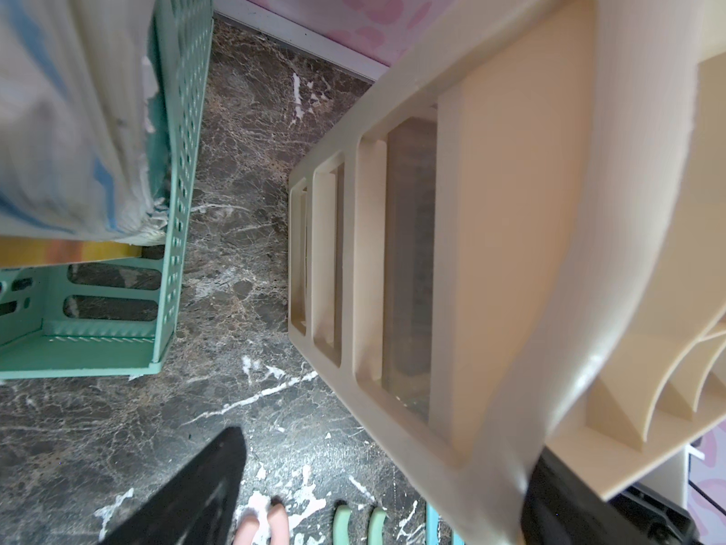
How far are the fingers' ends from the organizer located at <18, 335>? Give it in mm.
245

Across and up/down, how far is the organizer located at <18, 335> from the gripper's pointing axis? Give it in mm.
left by 225 and down by 32

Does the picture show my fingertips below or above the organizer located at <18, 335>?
below

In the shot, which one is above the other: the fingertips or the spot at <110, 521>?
the fingertips

